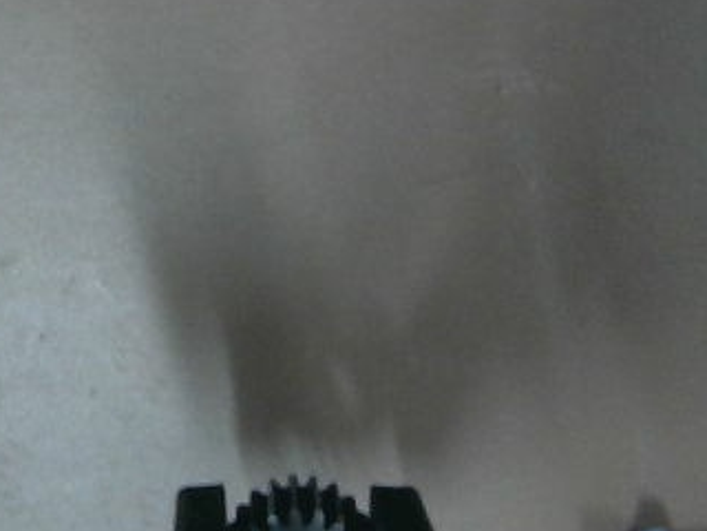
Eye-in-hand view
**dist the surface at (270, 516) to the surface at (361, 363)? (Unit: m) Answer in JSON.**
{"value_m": 0.037}

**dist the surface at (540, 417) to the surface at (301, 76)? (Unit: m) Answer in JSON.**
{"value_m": 0.072}

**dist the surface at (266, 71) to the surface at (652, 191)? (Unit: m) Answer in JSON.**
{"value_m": 0.067}

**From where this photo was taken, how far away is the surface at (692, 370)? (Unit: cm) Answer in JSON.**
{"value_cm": 18.5}

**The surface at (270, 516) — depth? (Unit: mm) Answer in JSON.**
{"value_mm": 152}

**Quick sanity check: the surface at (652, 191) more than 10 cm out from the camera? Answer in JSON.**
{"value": true}

